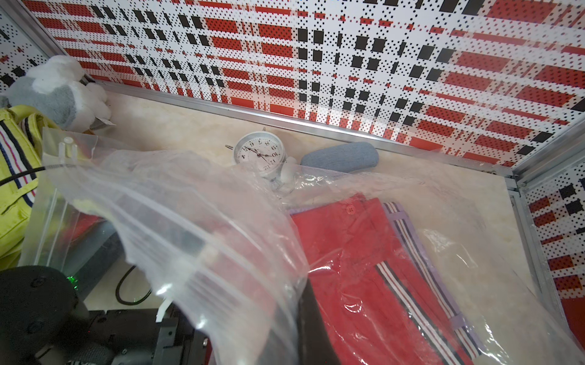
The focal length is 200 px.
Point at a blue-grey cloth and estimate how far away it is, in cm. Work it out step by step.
Position in the image: (348, 157)
Edges: (307, 166), (377, 152)
Span in pixels = sqrt((377 - 307)^2 + (166 - 152)^2) = 71 px
True span ≈ 16.0 cm
Distance = focal length * true span / span in pixels = 200 * 16.0 / 71 = 45.1 cm
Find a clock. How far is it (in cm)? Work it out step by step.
Position in the image: (259, 148)
Edges: (239, 141), (283, 162)
Span in pixels = sqrt((283 - 239)^2 + (162 - 141)^2) = 49 px
True span ≈ 10.4 cm
Distance = focal length * true span / span in pixels = 200 * 10.4 / 49 = 42.4 cm
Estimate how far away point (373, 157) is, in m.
0.454
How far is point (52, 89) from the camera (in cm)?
42.3
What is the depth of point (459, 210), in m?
0.401
